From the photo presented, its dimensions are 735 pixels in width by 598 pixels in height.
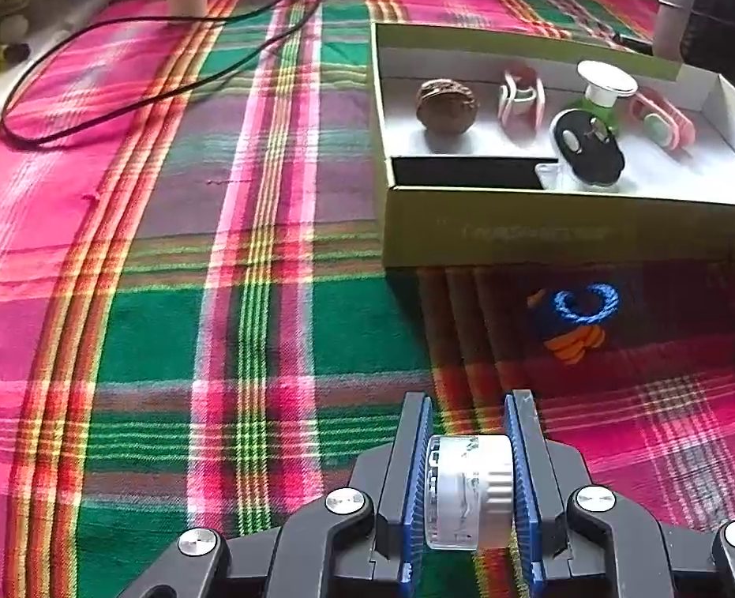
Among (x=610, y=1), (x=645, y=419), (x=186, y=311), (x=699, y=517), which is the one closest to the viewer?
(x=699, y=517)

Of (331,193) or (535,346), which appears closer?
(535,346)

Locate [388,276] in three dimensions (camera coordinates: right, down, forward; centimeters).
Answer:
(0.7, -0.8, 17.2)

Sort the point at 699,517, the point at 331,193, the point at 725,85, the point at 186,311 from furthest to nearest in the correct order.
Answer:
1. the point at 725,85
2. the point at 331,193
3. the point at 186,311
4. the point at 699,517

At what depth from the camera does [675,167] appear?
224 mm

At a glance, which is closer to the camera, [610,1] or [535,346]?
[535,346]

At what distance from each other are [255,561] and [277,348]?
0.282ft

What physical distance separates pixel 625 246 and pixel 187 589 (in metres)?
0.179

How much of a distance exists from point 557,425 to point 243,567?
104mm

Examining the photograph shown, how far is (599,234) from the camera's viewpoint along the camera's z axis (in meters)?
0.163

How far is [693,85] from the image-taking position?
25.3cm

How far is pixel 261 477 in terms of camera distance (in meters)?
0.129

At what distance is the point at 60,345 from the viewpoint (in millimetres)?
151

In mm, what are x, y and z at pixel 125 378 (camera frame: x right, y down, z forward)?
(-81, 26, 145)

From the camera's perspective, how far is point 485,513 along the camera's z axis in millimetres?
95

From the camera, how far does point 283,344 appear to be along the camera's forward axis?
0.509ft

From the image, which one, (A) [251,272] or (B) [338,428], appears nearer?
(B) [338,428]

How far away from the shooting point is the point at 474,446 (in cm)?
10.1

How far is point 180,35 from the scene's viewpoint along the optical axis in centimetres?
30.3

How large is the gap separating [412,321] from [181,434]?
83mm

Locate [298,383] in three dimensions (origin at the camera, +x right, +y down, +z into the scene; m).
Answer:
(-0.022, 0.026, 0.147)

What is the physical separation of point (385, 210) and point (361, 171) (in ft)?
0.200

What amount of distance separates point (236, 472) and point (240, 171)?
13.2 cm
